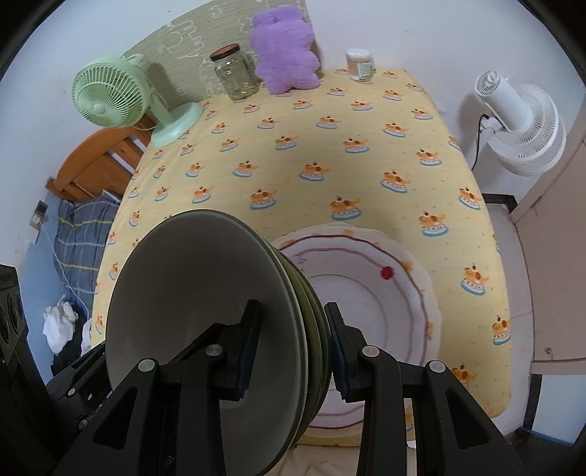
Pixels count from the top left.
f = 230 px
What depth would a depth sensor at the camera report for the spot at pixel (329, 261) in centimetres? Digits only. 21.6
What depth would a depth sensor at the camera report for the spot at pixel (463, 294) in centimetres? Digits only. 20.1
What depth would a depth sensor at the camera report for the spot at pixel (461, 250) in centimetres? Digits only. 21.9
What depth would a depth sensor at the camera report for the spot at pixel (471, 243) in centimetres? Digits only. 21.8
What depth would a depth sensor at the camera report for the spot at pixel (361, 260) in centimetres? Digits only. 20.4
